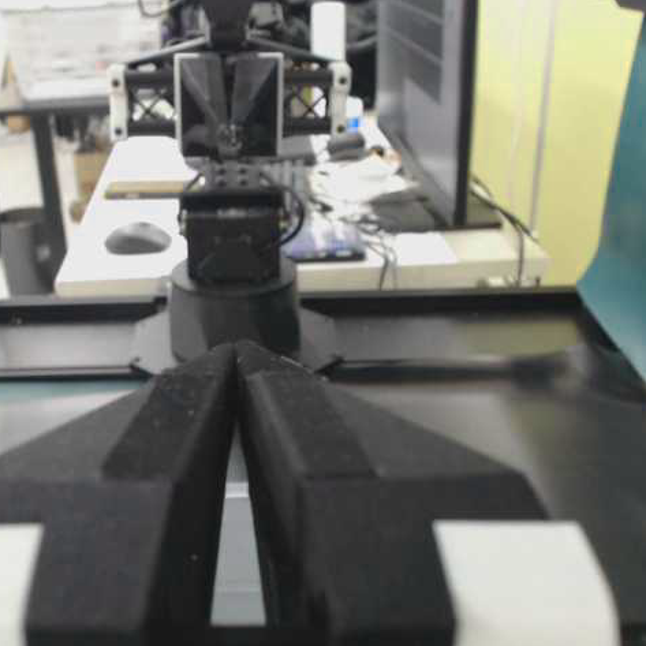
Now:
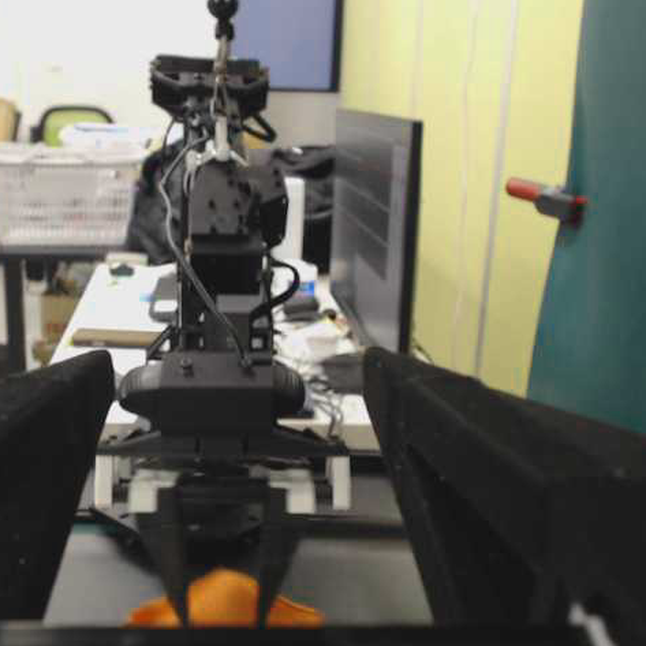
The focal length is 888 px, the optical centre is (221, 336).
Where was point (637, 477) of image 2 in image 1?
on the gripper
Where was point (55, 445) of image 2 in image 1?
on the gripper
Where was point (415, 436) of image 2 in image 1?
on the gripper
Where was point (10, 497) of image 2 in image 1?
on the gripper
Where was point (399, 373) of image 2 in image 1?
on the gripper
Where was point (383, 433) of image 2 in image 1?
on the gripper
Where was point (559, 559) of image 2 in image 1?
on the gripper
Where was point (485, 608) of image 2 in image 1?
on the gripper
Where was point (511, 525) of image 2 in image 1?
on the gripper
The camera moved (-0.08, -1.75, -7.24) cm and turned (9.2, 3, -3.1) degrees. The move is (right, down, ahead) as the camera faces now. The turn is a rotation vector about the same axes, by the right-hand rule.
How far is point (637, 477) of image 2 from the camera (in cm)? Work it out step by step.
Same point in image 1: it moves with the camera, so can't triangulate
Estimated depth ≈ 8.6 cm
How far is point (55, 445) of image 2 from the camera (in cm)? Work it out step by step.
Same point in image 1: it moves with the camera, so can't triangulate
Estimated depth ≈ 12.5 cm
